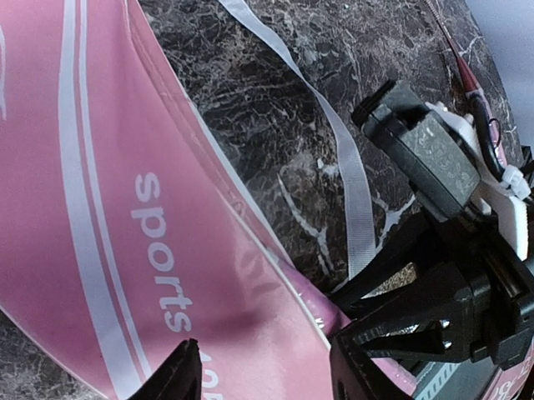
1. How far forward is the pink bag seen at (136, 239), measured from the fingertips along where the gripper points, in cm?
4.3 centimetres ahead.
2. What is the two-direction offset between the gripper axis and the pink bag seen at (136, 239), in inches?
It's 2.4 inches to the left and 0.8 inches up.
